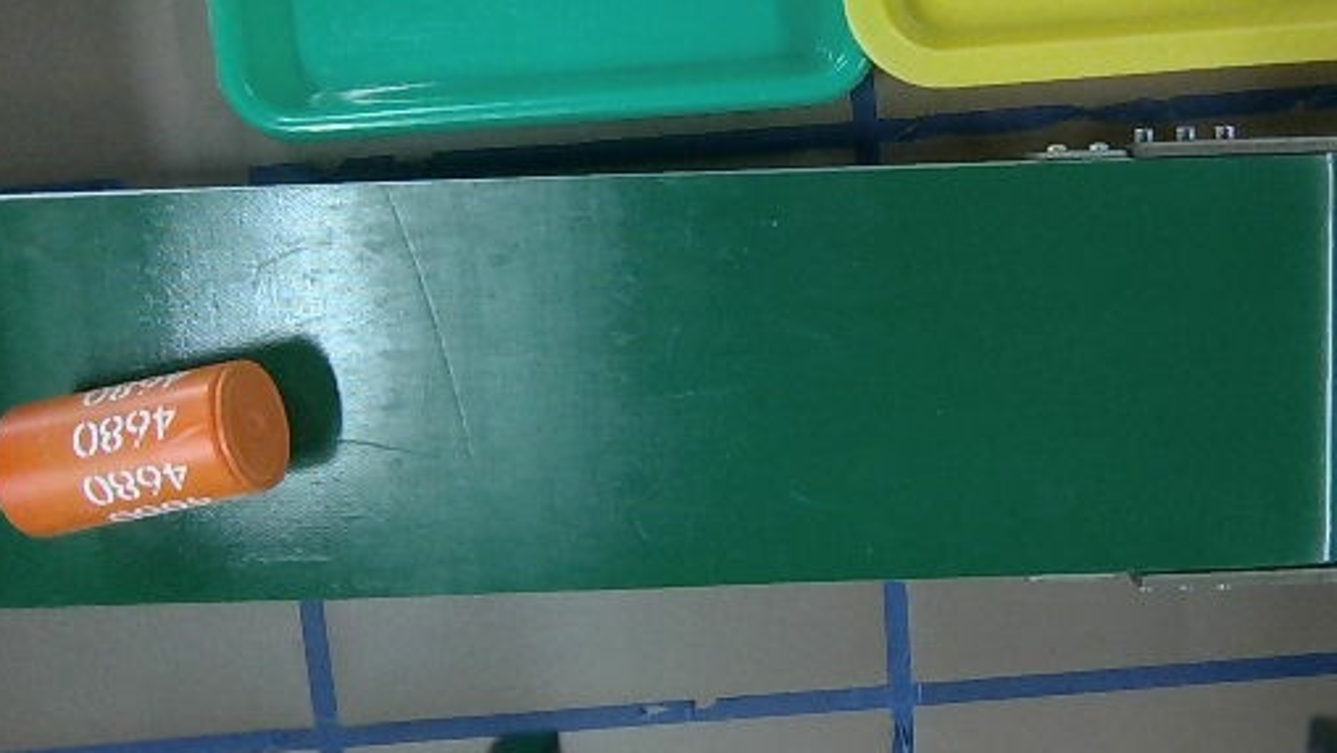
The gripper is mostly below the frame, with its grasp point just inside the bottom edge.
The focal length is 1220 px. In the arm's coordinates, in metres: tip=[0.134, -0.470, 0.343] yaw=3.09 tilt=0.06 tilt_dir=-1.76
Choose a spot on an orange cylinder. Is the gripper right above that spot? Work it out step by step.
Orange cylinder: pixel (185, 441)
Where the gripper would land: (867, 429)
Offset right in the image ≈ -0.229 m
Offset up in the image ≈ 0.005 m
Image right, in the arm's axes = (cos(yaw), sin(yaw)) = (cos(3.09), sin(3.09)) = (-0.999, 0.052)
Image up, in the arm's axes = (-sin(yaw), cos(yaw)) = (-0.052, -0.999)
Move = offset right × image right + offset up × image up = -0.229 × (-0.999, 0.052) + 0.005 × (-0.052, -0.999) = (0.229, -0.017) m
Target = tip + move = (0.134, -0.470) + (0.229, -0.017) = (0.363, -0.487) m
Length of the move = √(0.229² + (-0.017)²) = 0.230 m
Lined up (within 0.02 m)? 0.230 ≥ 0.02, so no
